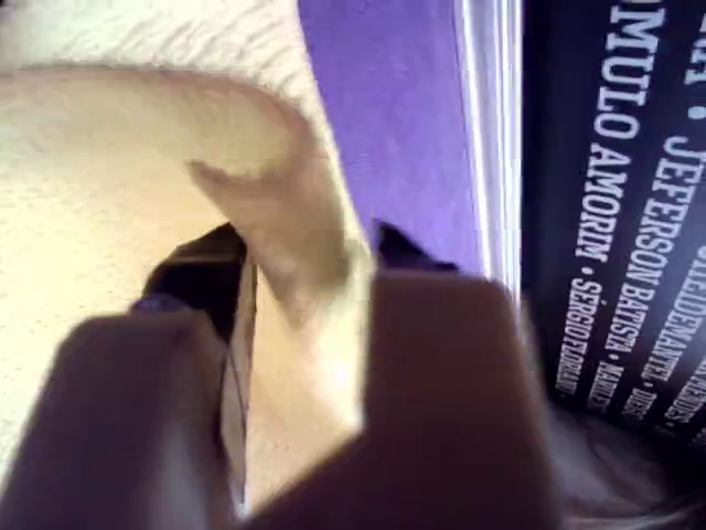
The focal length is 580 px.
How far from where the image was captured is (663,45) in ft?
1.044

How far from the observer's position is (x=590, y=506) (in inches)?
29.23

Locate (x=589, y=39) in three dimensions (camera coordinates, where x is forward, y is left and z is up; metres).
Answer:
(0.334, -0.152, 0.136)

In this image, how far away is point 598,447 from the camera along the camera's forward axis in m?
0.768

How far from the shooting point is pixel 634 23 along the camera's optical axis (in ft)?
1.036

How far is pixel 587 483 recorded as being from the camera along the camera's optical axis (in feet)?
2.463

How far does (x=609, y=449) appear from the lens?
0.764m

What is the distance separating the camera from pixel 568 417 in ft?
2.638

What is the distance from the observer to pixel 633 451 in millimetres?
763

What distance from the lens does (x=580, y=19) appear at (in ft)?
1.071
